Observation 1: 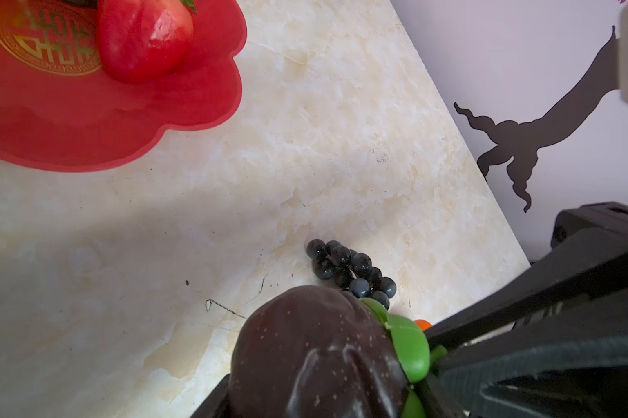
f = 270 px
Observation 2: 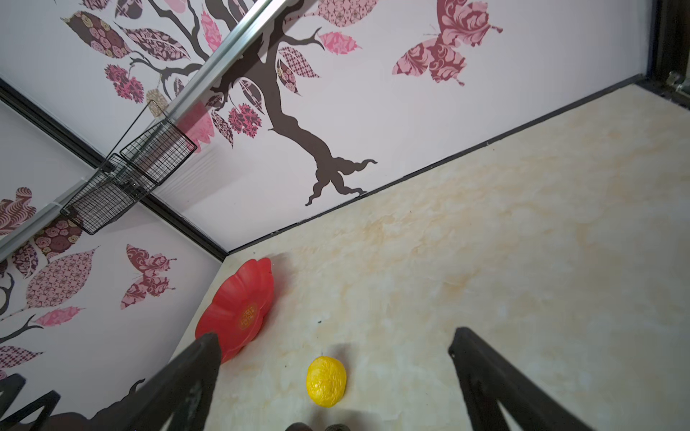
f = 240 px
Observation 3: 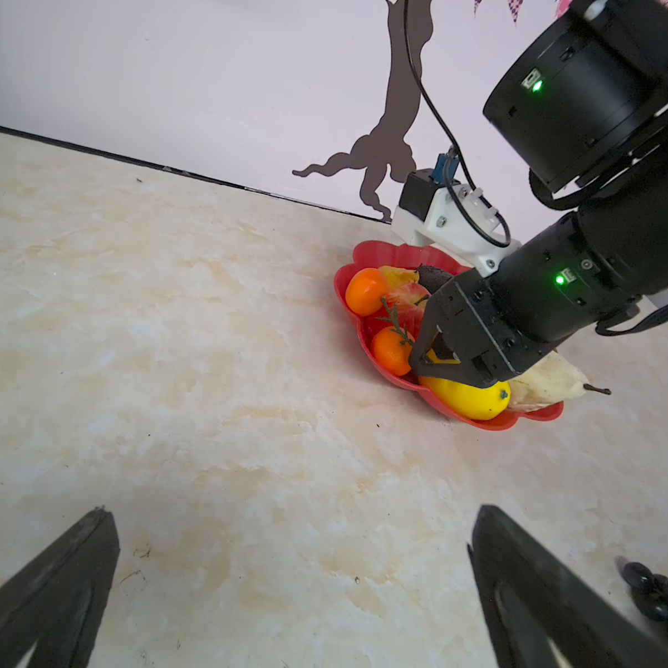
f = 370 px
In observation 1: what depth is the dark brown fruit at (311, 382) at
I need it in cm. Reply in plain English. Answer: Seen from the camera, the dark brown fruit at (311, 382) lies at a depth of 7.0 centimetres.
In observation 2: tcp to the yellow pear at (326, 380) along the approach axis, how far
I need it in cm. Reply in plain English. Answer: Looking down the gripper's axis, the fingertips are behind the yellow pear at (326, 380) by 13.2 centimetres.
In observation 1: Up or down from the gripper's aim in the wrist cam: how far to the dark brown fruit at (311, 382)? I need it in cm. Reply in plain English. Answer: According to the wrist camera, the dark brown fruit at (311, 382) sits relative to the claw's center line at 2.5 centimetres up.
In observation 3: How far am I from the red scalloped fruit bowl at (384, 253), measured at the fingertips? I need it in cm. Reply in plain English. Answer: The gap from the gripper tips to the red scalloped fruit bowl at (384, 253) is around 40.4 centimetres.
